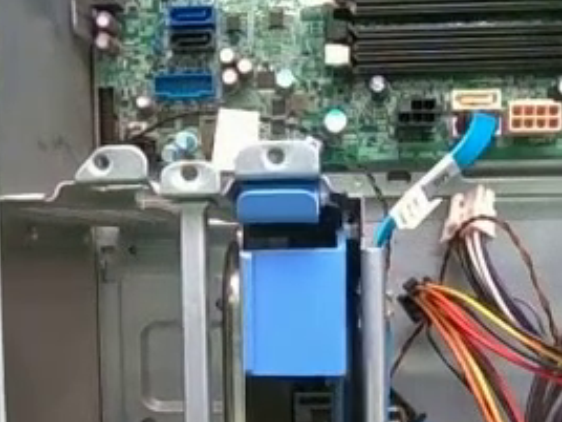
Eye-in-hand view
Give the depth of the spot at pixel column 135, row 9 relative to the camera. Reply in plain English.

In this image, the depth of the spot at pixel column 135, row 9 is roughly 12.5 in.

Find the depth of the disk at column 292, row 303. Reply in plain English.

The distance from the camera to the disk at column 292, row 303 is 6.7 in.

which one closer to camera, the grey metal drive cage at column 137, row 179 or the spot at pixel column 82, row 223? Reply in plain English.

In the depth comparison of the grey metal drive cage at column 137, row 179 and the spot at pixel column 82, row 223, the closer one is the grey metal drive cage at column 137, row 179.

Is the spot at pixel column 145, row 311 nearer to the point the photo was taken from than the spot at pixel column 17, row 89? Write 1 for yes and 0 for no.

0

Camera distance of the spot at pixel column 321, row 57? Reply in plain English.

Relative to the camera, the spot at pixel column 321, row 57 sits at a depth of 12.3 in.

Guess how far the spot at pixel column 173, row 389 is from the lens. Reply in plain English.

The spot at pixel column 173, row 389 appears at a camera distance of 12.9 in.

